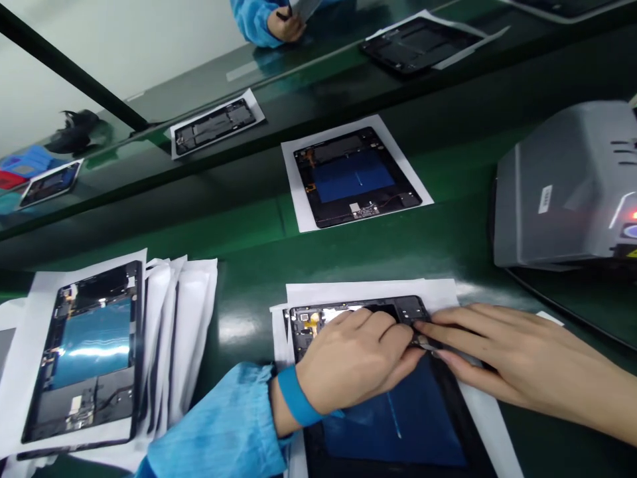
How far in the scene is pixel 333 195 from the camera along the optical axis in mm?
361

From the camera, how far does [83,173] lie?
2.483ft

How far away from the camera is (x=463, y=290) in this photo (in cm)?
25.3

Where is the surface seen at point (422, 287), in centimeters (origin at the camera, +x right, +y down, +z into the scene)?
(12.1, 7.6, 26.1)

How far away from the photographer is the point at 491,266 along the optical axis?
262 mm

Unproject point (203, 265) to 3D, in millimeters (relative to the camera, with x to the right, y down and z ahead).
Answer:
(-192, 57, 340)

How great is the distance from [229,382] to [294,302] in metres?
0.124

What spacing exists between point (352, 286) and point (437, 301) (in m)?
0.095

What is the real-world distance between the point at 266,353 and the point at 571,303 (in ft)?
1.109

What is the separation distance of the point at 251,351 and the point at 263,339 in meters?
0.027

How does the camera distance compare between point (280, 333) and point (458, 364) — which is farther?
point (280, 333)

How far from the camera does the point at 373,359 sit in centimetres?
17.8

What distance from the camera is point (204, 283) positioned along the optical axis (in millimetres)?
323

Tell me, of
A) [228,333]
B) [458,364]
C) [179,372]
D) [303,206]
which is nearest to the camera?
[458,364]

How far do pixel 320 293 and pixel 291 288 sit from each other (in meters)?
0.039

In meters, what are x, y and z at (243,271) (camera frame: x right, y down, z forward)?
(-0.121, 0.071, 0.335)

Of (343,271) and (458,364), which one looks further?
(343,271)

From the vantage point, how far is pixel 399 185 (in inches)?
13.39

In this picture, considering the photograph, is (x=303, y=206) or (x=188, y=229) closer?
(x=303, y=206)

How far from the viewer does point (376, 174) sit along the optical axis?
36.2 cm

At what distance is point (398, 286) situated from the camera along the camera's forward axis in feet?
0.871

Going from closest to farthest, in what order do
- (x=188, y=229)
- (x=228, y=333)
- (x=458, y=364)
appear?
(x=458, y=364)
(x=228, y=333)
(x=188, y=229)

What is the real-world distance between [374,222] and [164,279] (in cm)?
32.6
